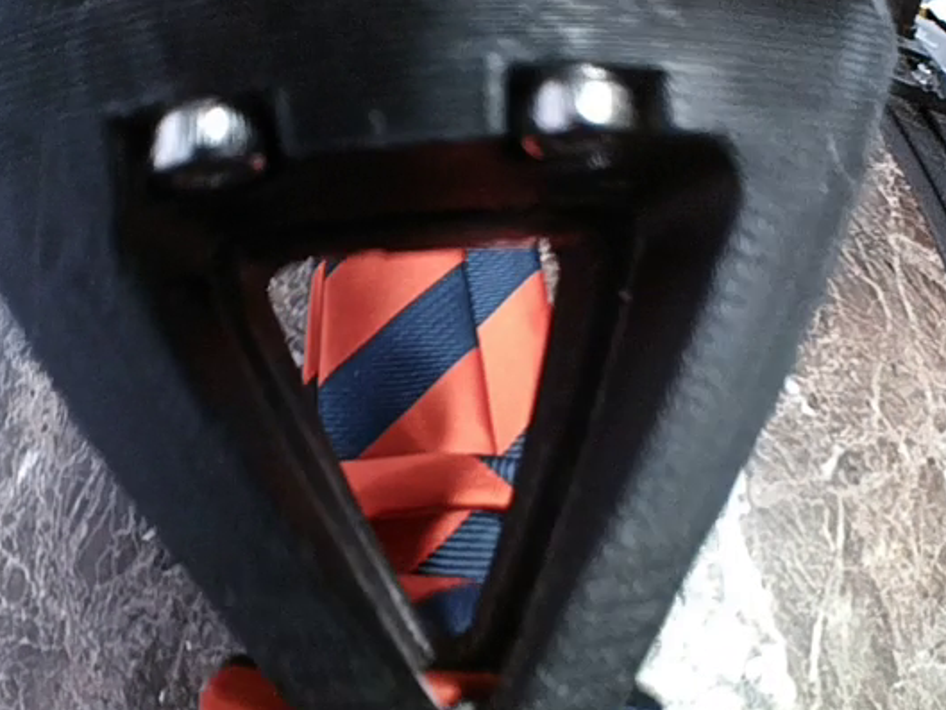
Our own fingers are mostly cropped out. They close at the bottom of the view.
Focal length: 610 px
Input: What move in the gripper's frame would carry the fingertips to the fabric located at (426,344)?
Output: Left 0.1 cm, then up 3.9 cm, then forward 5.7 cm.
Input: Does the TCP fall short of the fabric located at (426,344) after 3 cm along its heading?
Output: Yes.
